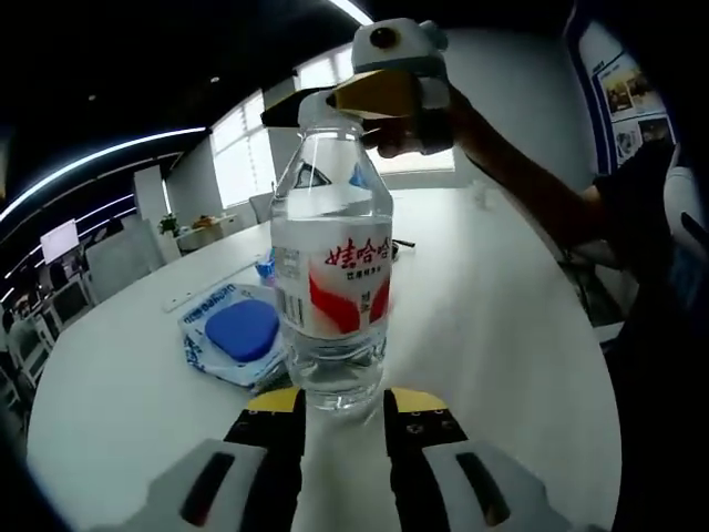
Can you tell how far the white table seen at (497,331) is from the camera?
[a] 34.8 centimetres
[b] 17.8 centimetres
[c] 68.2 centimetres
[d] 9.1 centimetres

[b] 17.8 centimetres

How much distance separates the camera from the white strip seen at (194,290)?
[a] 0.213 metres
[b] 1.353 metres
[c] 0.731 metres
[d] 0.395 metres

[d] 0.395 metres

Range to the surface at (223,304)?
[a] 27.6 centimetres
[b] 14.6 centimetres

[a] 27.6 centimetres

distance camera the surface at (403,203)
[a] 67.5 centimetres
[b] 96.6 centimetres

[b] 96.6 centimetres

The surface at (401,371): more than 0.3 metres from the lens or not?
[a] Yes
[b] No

[b] No

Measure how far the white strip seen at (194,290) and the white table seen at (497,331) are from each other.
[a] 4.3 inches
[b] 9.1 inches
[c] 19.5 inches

[c] 19.5 inches

